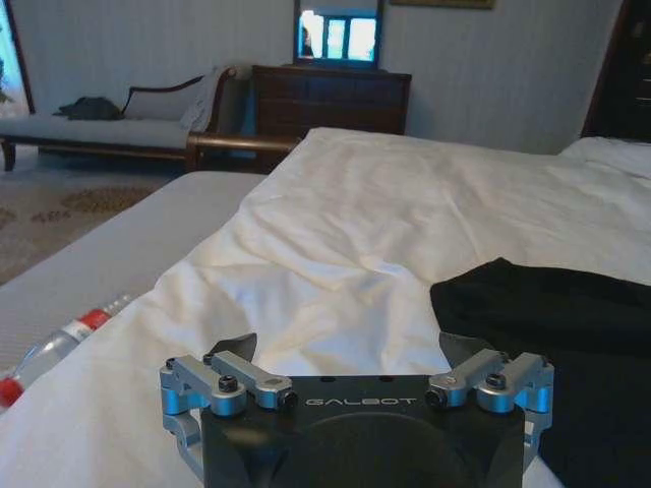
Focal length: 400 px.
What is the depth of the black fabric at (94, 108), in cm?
313.9
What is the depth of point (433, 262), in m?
0.543
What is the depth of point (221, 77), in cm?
269.0
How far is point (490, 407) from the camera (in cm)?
13.4
